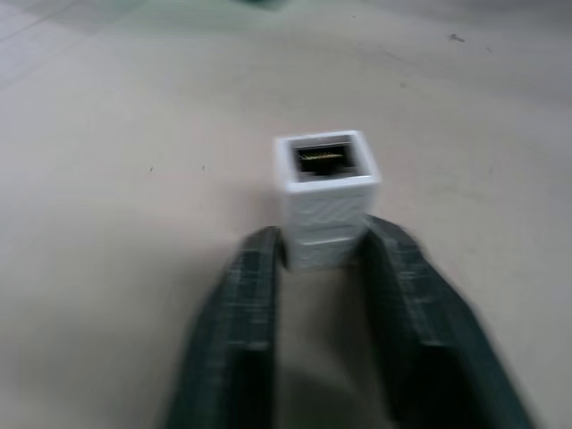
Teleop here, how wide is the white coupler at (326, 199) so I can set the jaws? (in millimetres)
About 22 millimetres.
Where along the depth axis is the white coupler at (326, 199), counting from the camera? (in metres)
About 0.085 metres.
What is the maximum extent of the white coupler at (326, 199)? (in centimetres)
About 3.7 centimetres.
